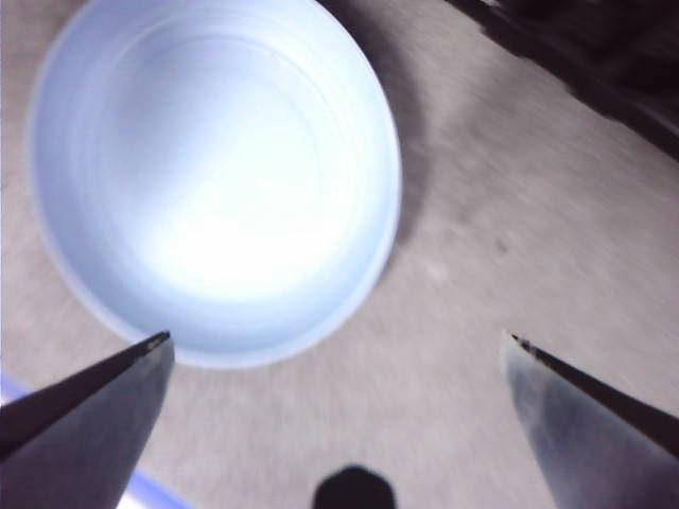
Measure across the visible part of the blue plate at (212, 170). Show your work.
Actual size ≈ 20.1 cm
Opposite edges: (33, 183), (401, 183)
Size in pixels = 401 − 33 = 368 px
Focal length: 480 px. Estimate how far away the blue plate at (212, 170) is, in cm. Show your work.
Distance = focal length × actual size ÷ size in pixels = 480 × 20.1 ÷ 368 = 26.2 cm
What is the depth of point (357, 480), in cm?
29.5
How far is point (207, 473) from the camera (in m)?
0.313
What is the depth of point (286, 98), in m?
0.251
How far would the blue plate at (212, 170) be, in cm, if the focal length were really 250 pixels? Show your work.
Distance = focal length × actual size ÷ size in pixels = 250 × 20.1 ÷ 368 = 13.7 cm
